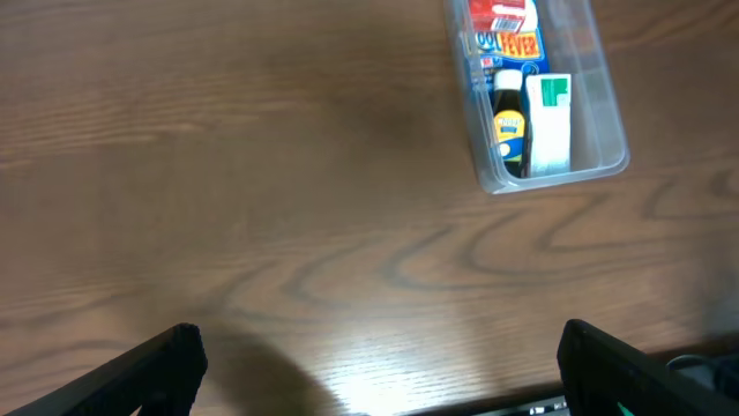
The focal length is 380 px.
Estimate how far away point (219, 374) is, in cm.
42.9
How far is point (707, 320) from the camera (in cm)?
44.2
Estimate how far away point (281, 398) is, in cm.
42.5
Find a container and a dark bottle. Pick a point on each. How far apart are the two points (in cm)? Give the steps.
Container: at (598, 157), depth ≈ 42.2 cm
Dark bottle: at (509, 120), depth ≈ 42.8 cm
Gap in the image plane ≈ 10.8 cm
Depth gap = 42.8 − 42.2 = 0.6 cm
Distance = √(gap in the image plane² + depth gap²) = √(10.8² + 0.6²) = 10.8 cm
